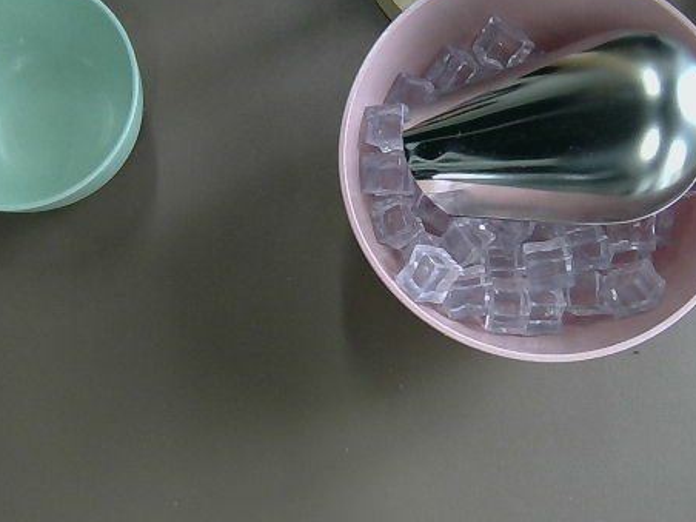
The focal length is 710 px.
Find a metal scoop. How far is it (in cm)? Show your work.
Location: (595, 134)
Endpoints: (619, 37), (669, 204)
Size in pixels = √((669 - 619)² + (204 - 37)²) = 174 px
Real size ≈ 8.2 cm
Distance = focal length × real size / size in pixels = 710 × 8.2 / 174 = 33.5 cm
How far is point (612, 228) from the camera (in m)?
0.371
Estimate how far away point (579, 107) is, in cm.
33.0
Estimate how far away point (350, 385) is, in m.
0.422
